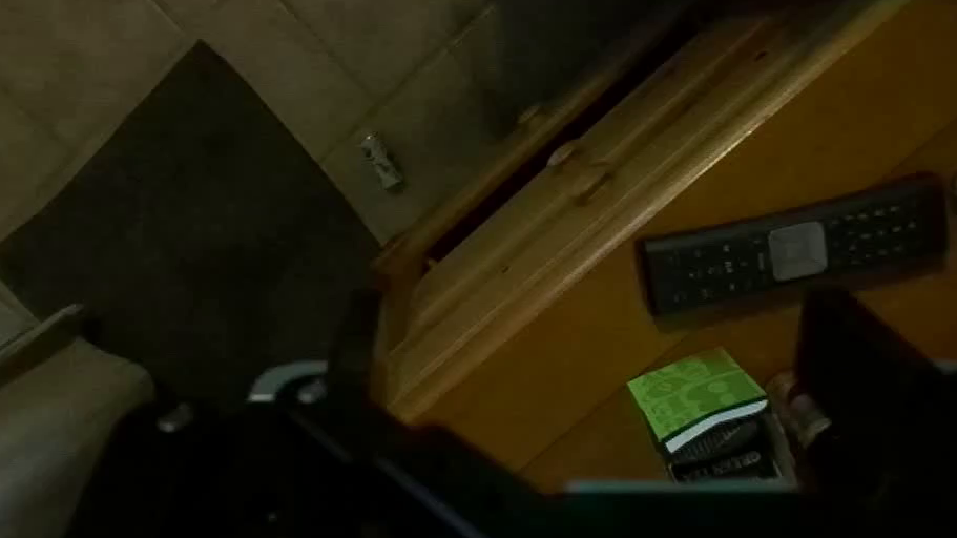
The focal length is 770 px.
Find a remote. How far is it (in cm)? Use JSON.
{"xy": [872, 229], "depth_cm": 47.6}
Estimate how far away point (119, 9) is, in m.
1.32
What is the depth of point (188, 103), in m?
1.35
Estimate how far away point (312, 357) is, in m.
1.47
